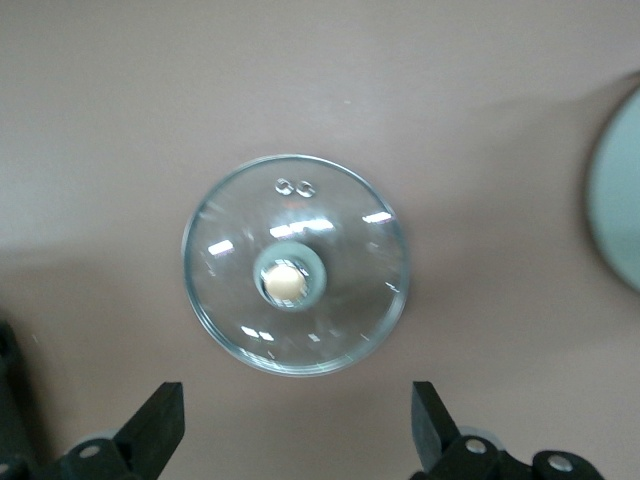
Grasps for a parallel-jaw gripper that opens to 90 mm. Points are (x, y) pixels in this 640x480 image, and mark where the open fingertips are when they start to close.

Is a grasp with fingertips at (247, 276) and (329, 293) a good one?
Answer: Yes

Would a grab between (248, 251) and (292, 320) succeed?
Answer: No

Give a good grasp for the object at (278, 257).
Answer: [[265, 239], [313, 307]]

